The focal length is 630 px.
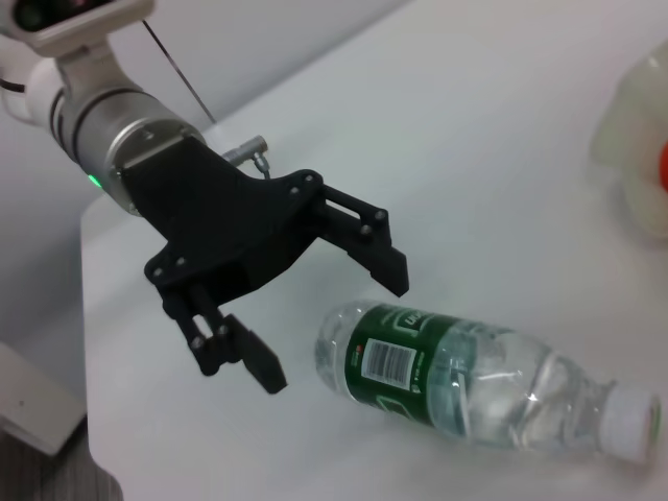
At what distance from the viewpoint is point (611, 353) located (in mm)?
337

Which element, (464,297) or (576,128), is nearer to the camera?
(464,297)

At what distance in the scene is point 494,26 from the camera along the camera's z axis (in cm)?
64.0

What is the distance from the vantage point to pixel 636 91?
39.2 cm

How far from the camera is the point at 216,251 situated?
0.27 metres

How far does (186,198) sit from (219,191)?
1.7 centimetres

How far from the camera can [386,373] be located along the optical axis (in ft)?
1.07

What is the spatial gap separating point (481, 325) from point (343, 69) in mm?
473

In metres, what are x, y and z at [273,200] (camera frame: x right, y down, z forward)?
(-0.030, -0.023, 0.286)

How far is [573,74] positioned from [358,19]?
13.12 inches

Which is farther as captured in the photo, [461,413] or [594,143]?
[594,143]

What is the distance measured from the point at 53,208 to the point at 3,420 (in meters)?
0.33

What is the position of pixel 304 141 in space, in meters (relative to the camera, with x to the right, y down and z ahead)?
(-0.037, -0.113, 0.644)

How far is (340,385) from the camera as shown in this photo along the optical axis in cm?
35.3

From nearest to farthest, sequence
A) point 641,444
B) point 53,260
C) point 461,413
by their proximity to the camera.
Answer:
point 641,444, point 461,413, point 53,260

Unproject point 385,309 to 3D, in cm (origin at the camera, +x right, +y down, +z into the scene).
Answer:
(2.5, 3.2, 35.3)

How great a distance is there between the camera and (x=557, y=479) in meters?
0.30

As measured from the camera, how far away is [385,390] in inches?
12.88

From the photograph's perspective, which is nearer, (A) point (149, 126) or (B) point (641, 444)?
(B) point (641, 444)

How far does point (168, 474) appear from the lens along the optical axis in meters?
0.42

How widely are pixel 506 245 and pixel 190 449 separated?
0.25 metres

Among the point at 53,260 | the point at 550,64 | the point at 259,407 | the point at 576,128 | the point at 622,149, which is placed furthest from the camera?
the point at 53,260

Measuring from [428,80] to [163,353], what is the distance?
1.167 feet
